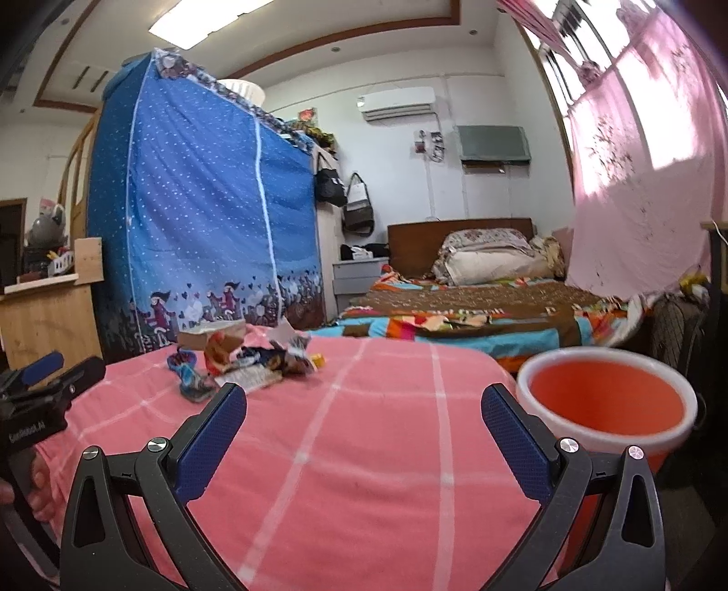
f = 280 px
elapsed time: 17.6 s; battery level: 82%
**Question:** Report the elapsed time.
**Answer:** 17.6 s

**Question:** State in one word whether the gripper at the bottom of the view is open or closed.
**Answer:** Open

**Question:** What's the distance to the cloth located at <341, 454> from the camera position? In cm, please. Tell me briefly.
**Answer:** The camera is 19 centimeters from the cloth located at <341, 454>.

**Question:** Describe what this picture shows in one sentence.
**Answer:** A gripper's two jaws reach over a table with a pink checked cloth, a pile of crumpled litter and a bin, in a bedroom with a bed, a blue curtain-like cover and a wall-mounted air conditioner.

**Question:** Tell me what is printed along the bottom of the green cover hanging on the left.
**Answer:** The hanging cover is blue, not green, and it has small cartoon figures and hearts along the bottom.

